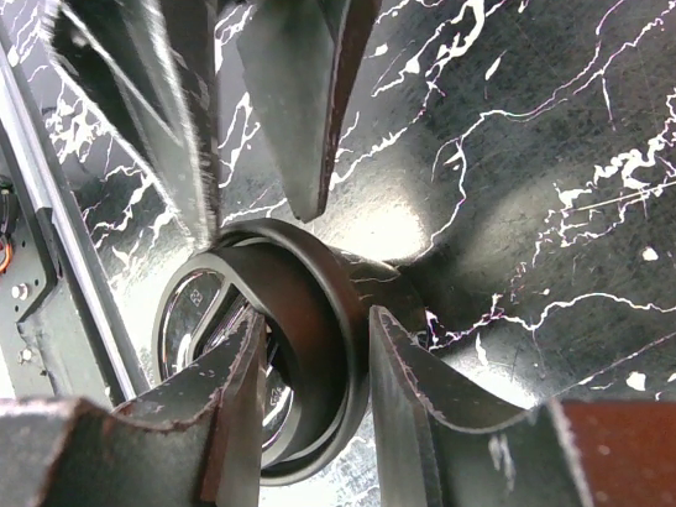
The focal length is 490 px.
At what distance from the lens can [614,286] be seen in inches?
7.57

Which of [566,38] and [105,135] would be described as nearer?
[566,38]

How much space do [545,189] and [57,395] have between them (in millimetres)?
388

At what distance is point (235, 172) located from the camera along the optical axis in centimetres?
29.7

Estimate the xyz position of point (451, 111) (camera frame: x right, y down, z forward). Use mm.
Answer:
(53, -67, 228)

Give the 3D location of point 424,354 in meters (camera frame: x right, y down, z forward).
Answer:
(0.018, 0.021, 0.103)

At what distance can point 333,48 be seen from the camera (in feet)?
0.483

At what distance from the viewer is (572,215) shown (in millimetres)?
201

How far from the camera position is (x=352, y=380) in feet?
0.458

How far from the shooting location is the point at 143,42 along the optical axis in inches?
5.00

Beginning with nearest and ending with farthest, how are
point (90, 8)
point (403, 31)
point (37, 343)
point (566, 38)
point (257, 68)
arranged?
1. point (90, 8)
2. point (257, 68)
3. point (566, 38)
4. point (403, 31)
5. point (37, 343)

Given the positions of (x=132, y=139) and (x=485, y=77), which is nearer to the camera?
(x=132, y=139)

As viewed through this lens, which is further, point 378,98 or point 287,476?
point 378,98

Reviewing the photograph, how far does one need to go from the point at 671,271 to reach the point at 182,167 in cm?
17.9

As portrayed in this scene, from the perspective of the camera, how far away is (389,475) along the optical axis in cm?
10.7

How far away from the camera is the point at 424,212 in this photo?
0.768 feet

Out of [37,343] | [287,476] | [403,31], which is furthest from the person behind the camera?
[37,343]

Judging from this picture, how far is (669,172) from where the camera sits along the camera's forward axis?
0.605 ft

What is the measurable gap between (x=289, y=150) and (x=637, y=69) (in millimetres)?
140

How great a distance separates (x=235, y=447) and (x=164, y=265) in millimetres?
262

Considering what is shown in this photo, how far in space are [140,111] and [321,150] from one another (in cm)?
5.8

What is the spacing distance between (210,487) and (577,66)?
20.9cm

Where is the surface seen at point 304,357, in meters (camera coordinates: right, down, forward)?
(-0.009, 0.029, 0.134)
